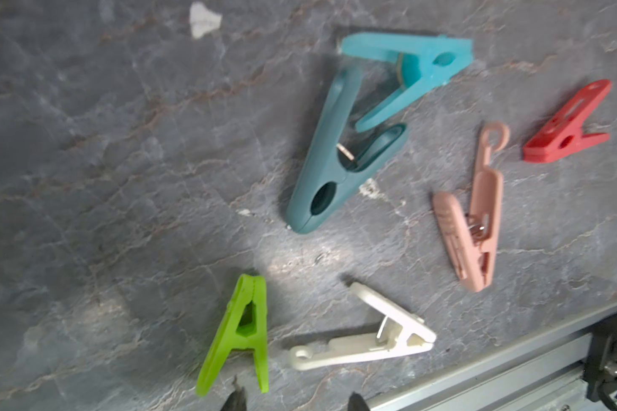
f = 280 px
Which way should a wrist camera swing, right or left, to re-center its view from the green clothespin at pixel (242, 326) to the teal clothespin at pixel (429, 59)?
(1) left
(2) right
(2) right
If I tell you to grab whichever is farther left in the image, which do you take, the white clothespin at pixel (403, 337) or the green clothespin at pixel (242, 326)?
(1) the white clothespin
(2) the green clothespin
(2) the green clothespin
If I push the white clothespin at pixel (403, 337) from its right side, will it move toward the centre or away from the centre of the photo?
(1) away from the centre
(2) toward the centre
(2) toward the centre
